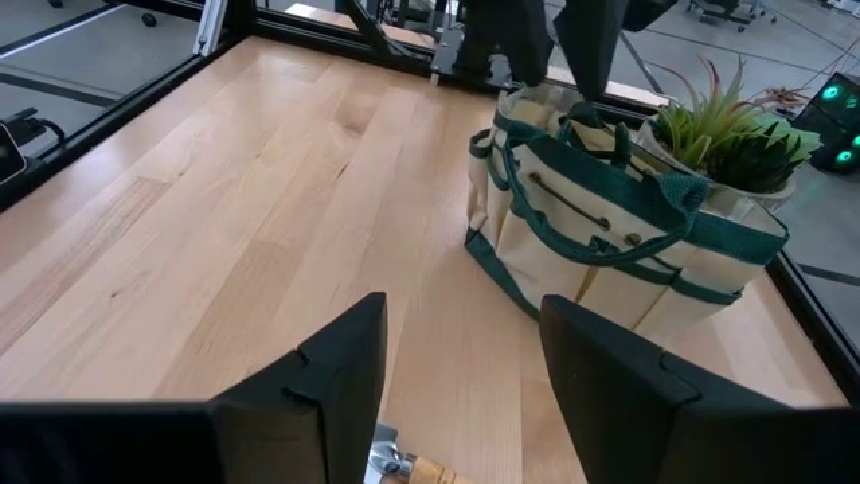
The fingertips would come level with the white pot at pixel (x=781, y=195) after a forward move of nine inches.
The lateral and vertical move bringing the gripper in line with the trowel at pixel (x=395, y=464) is one inch left and six inches down.
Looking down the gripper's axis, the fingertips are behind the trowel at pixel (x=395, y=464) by four inches.
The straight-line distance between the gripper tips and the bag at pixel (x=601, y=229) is eight inches.
